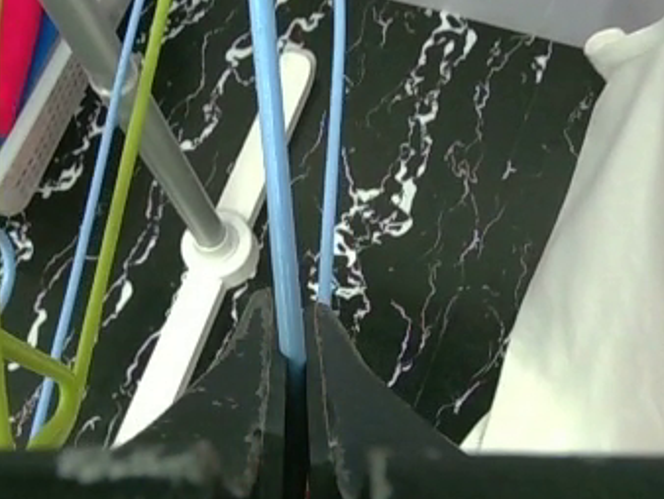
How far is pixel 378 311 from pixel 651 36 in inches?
12.20

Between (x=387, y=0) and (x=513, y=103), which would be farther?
(x=387, y=0)

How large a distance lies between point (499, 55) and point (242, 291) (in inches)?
11.67

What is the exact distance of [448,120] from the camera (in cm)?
64.0

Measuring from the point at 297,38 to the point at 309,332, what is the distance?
60.0 centimetres

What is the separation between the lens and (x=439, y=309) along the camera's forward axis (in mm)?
583

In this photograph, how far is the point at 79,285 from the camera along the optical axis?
2.038ft

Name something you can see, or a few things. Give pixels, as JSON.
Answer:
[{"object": "thin blue hanger wire", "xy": [266, 32]}]

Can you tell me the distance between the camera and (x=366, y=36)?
678 millimetres

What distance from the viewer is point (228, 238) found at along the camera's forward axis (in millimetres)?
579

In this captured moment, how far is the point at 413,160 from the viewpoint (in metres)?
0.63

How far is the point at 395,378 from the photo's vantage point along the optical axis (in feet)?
1.86

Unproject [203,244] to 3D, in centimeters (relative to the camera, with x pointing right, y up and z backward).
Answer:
(-9.6, 0.4, -57.0)

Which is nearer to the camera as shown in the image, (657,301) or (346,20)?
(657,301)

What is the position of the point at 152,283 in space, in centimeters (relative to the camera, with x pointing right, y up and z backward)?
(-14.4, -2.7, -61.5)

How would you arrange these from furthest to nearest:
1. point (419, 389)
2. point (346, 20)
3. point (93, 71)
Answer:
1. point (346, 20)
2. point (419, 389)
3. point (93, 71)

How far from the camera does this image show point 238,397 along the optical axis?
95 millimetres
